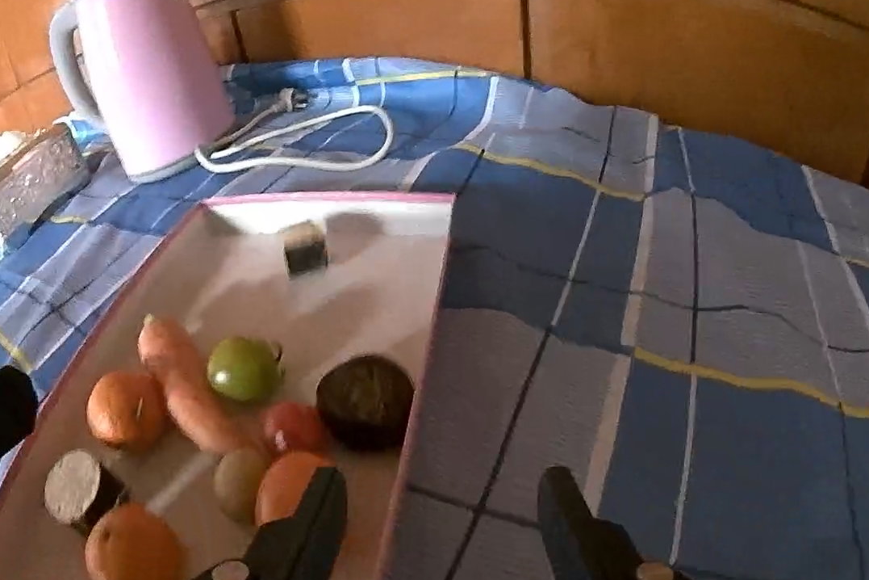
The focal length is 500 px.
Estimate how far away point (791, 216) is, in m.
0.316
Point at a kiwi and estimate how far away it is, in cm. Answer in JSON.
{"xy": [239, 483], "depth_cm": 17.4}
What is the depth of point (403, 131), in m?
0.440
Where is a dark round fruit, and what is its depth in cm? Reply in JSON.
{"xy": [365, 402], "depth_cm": 19.6}
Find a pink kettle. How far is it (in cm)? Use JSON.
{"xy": [146, 69], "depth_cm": 37.3}
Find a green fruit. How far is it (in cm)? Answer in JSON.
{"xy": [243, 370], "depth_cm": 20.9}
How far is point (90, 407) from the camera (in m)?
0.187
